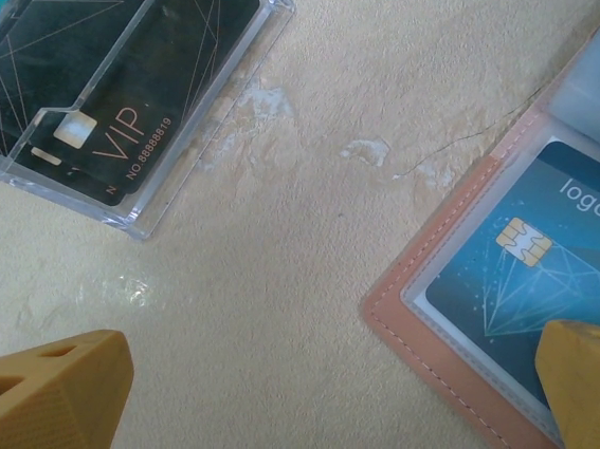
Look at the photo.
Query: A speaker who always confuses left and right asks for 'the right one' of the blue card at x=522, y=259 and the wallet in this picture. Which do they actually want, the wallet or the blue card at x=522, y=259?
A: the wallet
B: the blue card
Result: A
Query: With col = 1 - int(2 * x / width), which index would the wallet get, column 1 or column 0?
A: column 0
B: column 1
Result: A
Query: To centre the blue card at x=522, y=259 in the frame, would a right or left pan of the camera help?
A: left
B: right
Result: B
